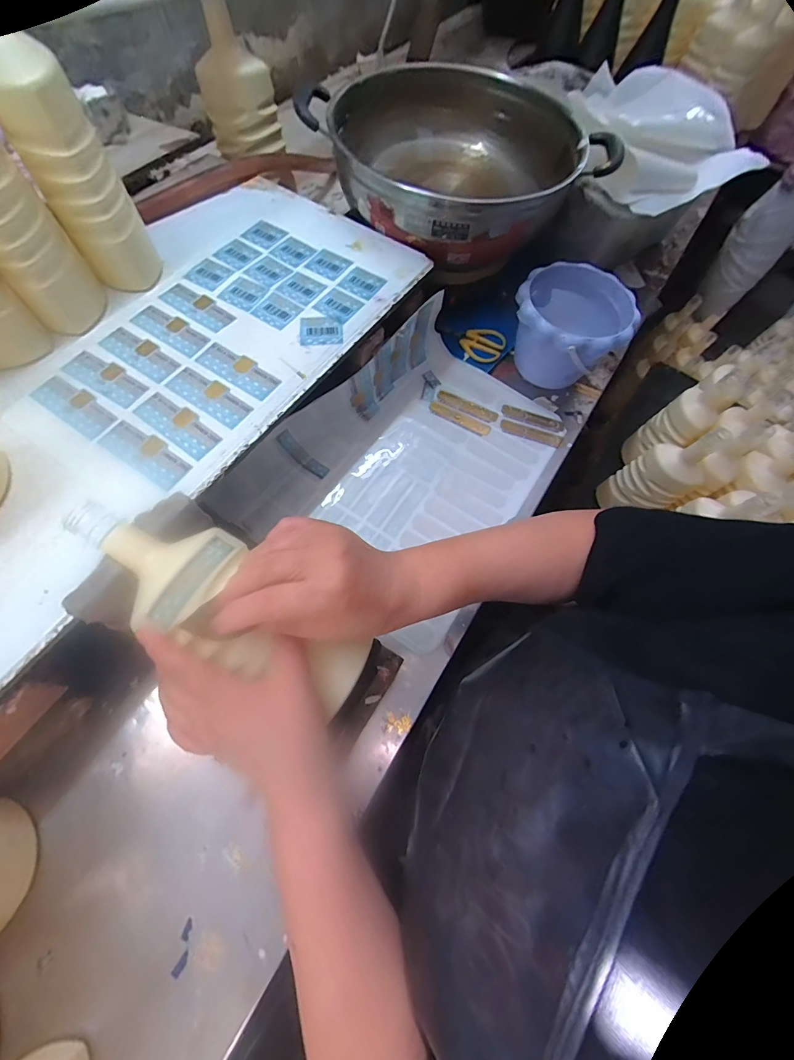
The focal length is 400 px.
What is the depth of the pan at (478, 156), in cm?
54.4
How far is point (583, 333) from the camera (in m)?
0.52
